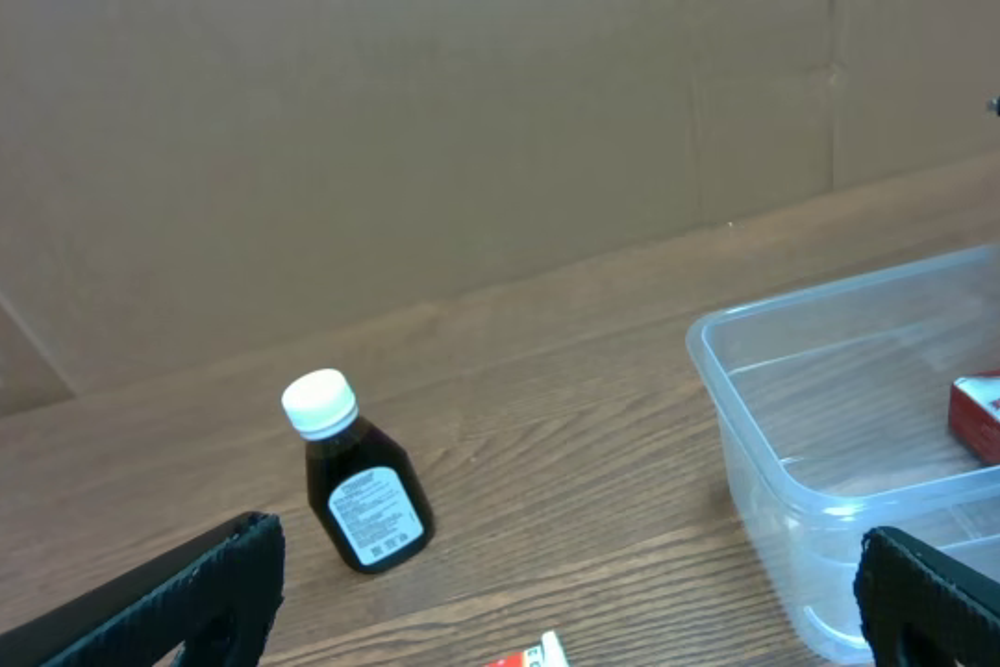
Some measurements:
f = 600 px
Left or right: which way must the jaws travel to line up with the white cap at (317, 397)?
left
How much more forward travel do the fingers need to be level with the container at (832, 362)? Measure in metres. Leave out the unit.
0.201
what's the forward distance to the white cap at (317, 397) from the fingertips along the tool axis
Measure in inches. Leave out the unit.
6.5
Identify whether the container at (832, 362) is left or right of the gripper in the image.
right
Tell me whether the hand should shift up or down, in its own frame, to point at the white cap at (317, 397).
down
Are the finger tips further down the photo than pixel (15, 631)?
no
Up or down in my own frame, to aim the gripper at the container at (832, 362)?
down
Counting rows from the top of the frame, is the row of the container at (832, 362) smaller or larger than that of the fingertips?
smaller
